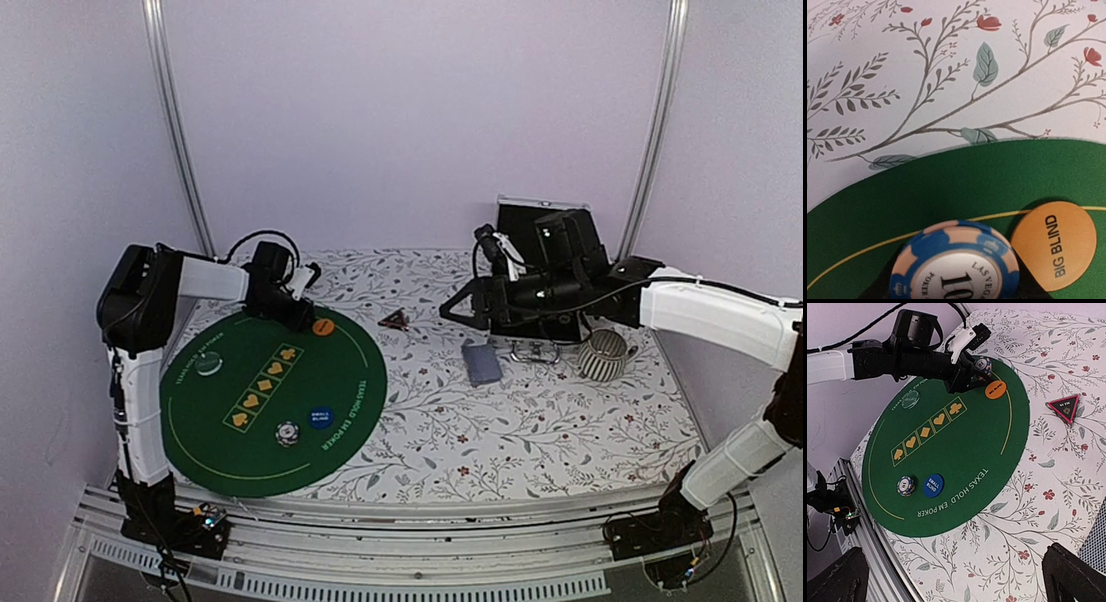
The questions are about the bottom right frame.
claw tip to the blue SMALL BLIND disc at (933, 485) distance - 12.6 inches
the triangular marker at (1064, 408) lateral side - right
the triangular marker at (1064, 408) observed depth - 12.7 inches
